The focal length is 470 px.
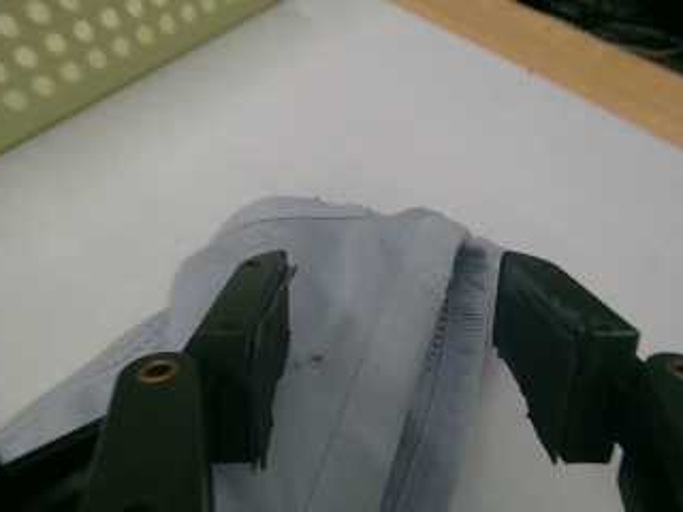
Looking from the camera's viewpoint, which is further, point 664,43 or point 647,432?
point 664,43

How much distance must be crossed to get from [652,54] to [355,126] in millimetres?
1597

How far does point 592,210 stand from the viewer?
0.212m

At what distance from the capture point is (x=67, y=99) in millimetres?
246

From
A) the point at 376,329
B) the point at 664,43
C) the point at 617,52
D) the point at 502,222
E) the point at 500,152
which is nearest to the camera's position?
the point at 376,329

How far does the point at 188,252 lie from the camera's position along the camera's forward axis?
0.203 meters

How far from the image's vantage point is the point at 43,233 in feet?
0.691

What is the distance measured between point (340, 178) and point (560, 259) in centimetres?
10.6

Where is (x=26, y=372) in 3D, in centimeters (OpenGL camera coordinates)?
(-11.7, -4.3, -17.5)

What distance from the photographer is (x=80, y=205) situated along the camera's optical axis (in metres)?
0.219

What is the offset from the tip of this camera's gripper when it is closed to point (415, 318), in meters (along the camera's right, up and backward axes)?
(0.007, -0.009, -0.005)

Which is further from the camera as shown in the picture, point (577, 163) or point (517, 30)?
point (517, 30)

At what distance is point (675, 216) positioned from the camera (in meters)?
0.209

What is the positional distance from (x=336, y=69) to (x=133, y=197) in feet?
0.451

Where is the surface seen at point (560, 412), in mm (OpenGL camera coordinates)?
(36, -26, -74)

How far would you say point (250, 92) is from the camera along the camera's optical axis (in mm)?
264

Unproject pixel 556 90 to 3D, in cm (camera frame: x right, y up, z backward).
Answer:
(12.3, 9.5, -26.1)

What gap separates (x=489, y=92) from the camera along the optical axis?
261mm

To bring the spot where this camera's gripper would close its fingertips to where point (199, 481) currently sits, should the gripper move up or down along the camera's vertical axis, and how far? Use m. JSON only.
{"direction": "down", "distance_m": 0.017}

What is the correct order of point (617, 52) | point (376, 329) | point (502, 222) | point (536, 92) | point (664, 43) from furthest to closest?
point (664, 43), point (617, 52), point (536, 92), point (502, 222), point (376, 329)

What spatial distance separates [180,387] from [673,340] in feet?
0.619

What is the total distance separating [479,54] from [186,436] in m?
0.288

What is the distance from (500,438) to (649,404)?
0.347 ft

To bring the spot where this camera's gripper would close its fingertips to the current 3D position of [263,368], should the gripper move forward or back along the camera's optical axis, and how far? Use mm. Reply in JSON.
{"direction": "back", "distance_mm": 35}

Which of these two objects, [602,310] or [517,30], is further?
[517,30]

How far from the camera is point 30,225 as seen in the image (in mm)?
213

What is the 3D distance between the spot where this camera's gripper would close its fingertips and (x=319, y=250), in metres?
0.038
